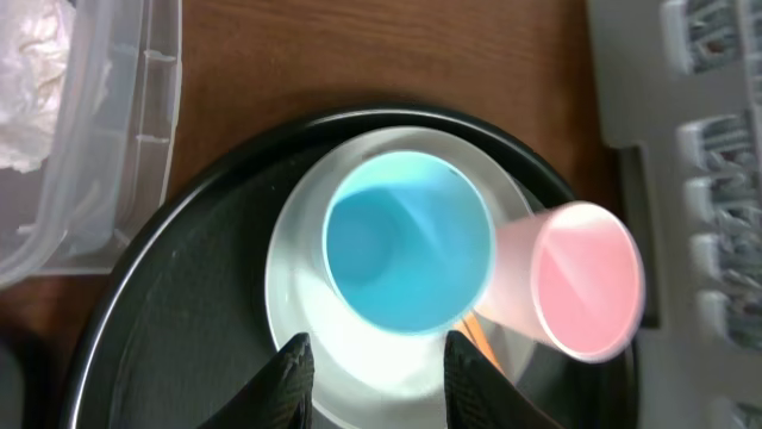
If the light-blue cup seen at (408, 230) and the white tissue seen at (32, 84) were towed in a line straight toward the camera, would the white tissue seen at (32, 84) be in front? Yes.
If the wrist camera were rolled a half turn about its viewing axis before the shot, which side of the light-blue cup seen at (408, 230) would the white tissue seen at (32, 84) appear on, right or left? Right.
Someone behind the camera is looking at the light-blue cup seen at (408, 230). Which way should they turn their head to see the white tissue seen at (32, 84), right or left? Left.
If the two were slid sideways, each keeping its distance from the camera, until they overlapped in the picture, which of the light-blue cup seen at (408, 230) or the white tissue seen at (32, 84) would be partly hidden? The light-blue cup.
